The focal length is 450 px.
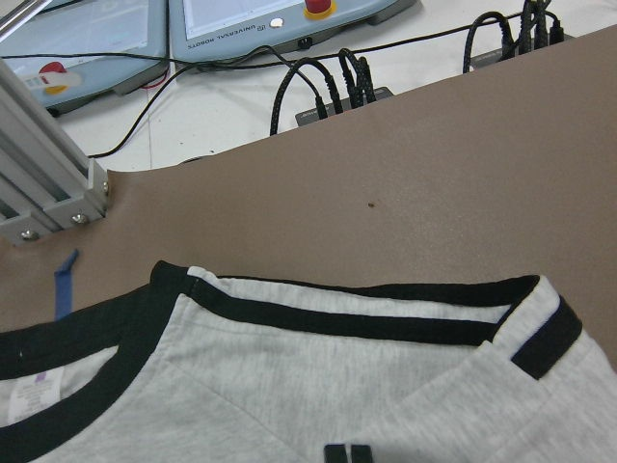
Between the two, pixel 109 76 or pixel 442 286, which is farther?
pixel 109 76

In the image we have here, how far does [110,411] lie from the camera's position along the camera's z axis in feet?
0.697

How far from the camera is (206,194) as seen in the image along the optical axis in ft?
0.917

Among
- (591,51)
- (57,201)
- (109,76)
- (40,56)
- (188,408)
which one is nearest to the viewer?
(188,408)

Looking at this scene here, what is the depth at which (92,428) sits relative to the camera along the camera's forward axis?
210 millimetres

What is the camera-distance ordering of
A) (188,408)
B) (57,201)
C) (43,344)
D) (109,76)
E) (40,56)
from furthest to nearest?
1. (40,56)
2. (109,76)
3. (57,201)
4. (43,344)
5. (188,408)

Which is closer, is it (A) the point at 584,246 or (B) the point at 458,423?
(B) the point at 458,423

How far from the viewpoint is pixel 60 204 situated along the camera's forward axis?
262 millimetres

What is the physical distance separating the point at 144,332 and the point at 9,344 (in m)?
0.081

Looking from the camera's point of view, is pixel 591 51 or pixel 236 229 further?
pixel 591 51

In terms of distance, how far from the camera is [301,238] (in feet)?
0.820

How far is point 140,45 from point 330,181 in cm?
38.6

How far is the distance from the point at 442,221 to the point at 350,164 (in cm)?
6.7

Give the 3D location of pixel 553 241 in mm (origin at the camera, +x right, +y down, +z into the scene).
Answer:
(122, 6, 223)

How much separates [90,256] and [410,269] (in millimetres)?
187

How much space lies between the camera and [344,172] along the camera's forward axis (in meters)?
0.271

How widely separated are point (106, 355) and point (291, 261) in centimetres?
10.7

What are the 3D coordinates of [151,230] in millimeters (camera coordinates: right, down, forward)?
(-96, 0, 270)

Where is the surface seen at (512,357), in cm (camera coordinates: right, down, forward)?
(7.7, 4.8, 16.9)

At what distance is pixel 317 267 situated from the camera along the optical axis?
0.238m

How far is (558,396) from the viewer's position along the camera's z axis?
0.160 meters

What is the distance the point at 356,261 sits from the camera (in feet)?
0.775

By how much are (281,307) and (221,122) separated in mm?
309
